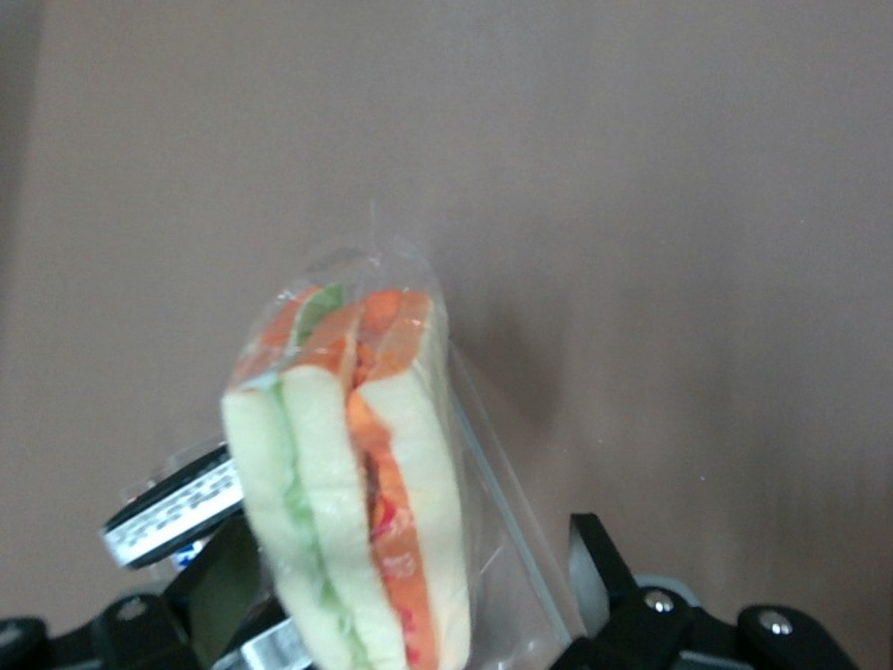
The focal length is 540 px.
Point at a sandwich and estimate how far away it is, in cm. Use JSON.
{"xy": [332, 405], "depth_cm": 12.3}
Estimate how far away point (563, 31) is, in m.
0.36
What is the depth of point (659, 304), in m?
0.34
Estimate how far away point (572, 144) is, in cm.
35.5
